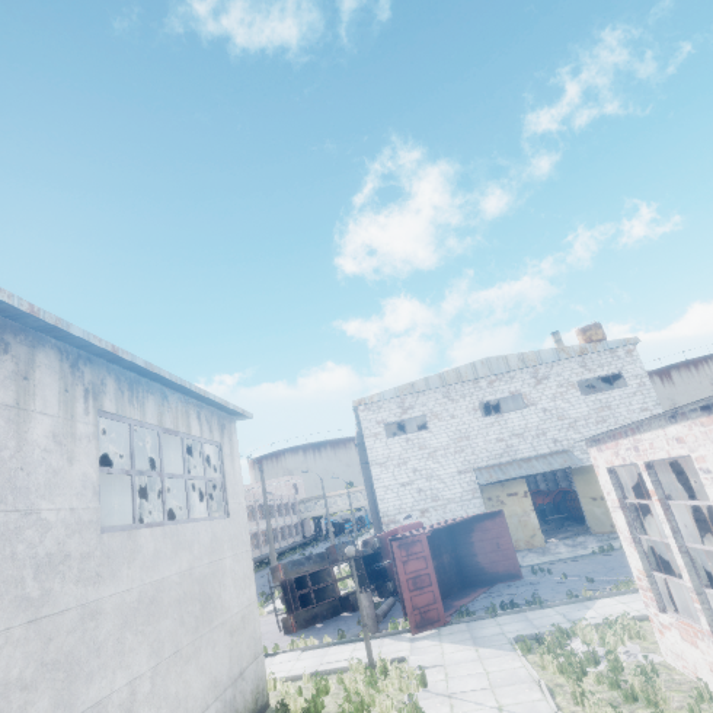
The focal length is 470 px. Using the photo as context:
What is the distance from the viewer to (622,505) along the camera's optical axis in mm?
11297

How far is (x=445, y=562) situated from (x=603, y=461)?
1220cm

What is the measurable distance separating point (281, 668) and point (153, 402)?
11160 millimetres

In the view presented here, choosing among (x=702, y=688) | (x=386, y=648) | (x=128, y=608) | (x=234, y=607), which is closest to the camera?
(x=128, y=608)

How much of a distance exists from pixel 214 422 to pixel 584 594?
46.6 feet

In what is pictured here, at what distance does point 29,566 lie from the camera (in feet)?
19.6

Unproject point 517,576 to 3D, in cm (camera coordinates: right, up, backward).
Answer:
(734, -1015, -2195)

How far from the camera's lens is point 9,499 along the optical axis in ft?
19.3

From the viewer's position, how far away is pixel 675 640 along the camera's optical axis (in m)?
10.2

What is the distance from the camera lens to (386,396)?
3194cm

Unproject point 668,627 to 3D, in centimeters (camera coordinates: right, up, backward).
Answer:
(666, -582, -1040)

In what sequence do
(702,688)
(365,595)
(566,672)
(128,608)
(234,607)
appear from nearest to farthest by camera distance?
(128,608) → (702,688) → (566,672) → (234,607) → (365,595)

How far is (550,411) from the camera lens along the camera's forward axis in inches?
1209

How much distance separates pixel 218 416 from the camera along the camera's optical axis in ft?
44.9

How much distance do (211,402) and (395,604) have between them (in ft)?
47.6

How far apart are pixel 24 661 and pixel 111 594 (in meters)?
1.81

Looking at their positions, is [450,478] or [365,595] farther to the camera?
[450,478]

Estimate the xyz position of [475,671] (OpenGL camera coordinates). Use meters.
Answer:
(3.04, -8.18, -12.38)

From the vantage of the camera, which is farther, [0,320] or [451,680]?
[451,680]

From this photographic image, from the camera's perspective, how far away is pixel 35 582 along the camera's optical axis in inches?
237

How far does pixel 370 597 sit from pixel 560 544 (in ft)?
49.9

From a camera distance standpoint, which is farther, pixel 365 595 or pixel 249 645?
pixel 365 595

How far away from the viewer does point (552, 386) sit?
102 feet
